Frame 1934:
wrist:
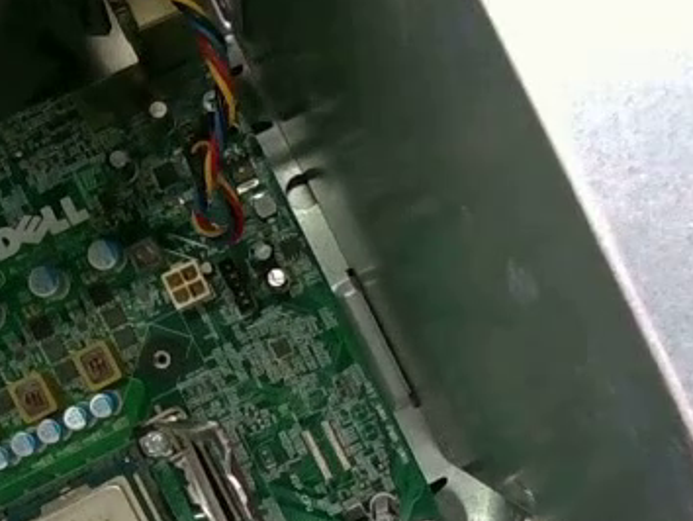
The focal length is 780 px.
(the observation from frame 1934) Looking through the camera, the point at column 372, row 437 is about 21 centimetres away.
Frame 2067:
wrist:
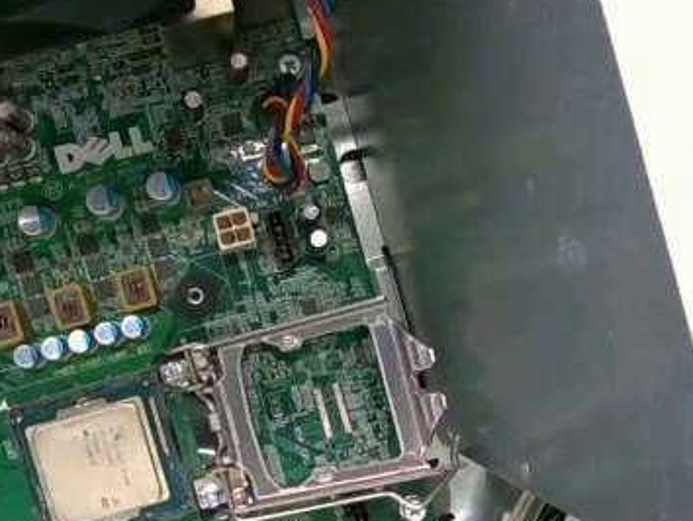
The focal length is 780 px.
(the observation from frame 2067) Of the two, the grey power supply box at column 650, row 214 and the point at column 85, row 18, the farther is the point at column 85, row 18.
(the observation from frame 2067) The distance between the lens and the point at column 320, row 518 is 22 centimetres.
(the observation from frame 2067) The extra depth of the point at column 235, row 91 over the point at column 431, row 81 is 7 centimetres.
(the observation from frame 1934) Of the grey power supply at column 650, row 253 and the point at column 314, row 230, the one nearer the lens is the grey power supply at column 650, row 253.
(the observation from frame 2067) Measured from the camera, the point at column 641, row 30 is 9 centimetres away.
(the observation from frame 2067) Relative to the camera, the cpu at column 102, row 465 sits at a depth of 20 centimetres.
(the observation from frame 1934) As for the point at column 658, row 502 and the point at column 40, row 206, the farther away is the point at column 40, row 206.
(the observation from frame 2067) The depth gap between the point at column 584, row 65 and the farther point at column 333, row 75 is 15 centimetres.
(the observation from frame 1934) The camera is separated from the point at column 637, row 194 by 8 centimetres.
